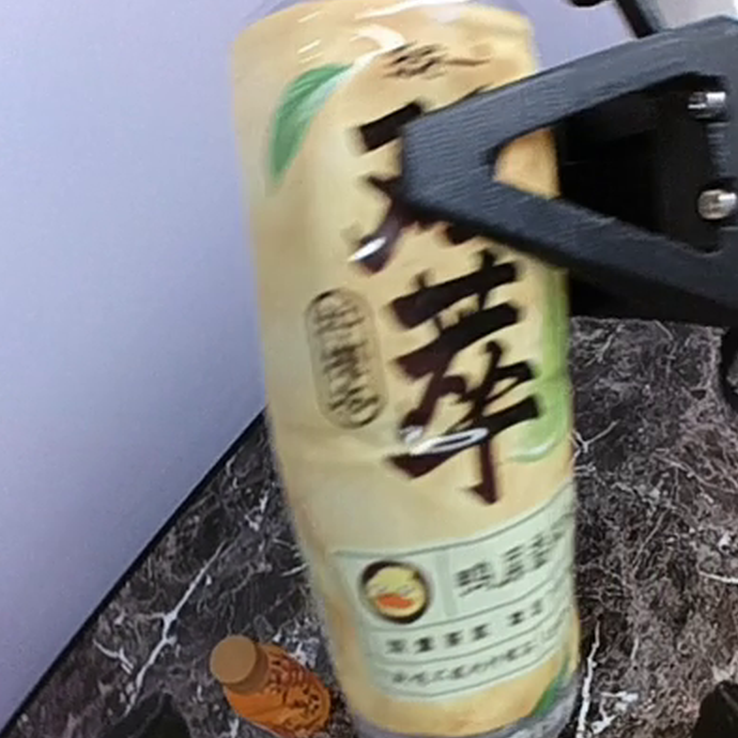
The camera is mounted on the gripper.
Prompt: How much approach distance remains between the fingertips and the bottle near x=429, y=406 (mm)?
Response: About 40 mm

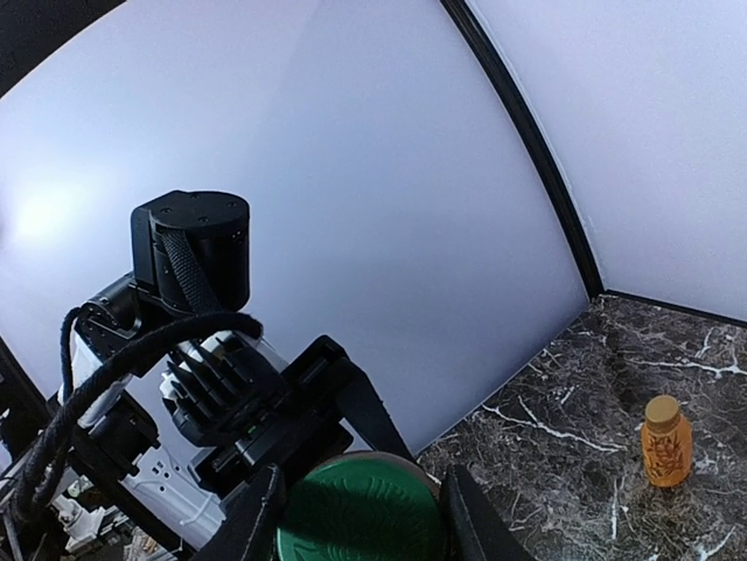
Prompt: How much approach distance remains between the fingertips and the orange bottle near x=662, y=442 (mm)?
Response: About 151 mm

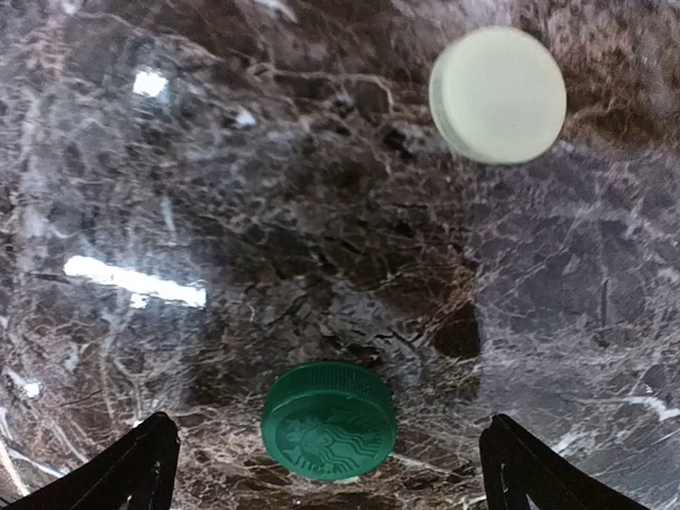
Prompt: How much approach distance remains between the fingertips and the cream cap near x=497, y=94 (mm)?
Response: About 16 mm

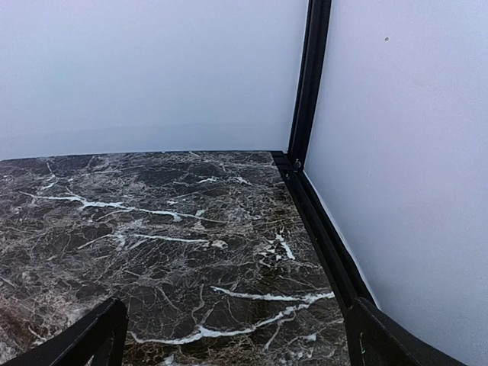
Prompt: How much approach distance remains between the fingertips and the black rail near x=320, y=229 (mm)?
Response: About 205 mm

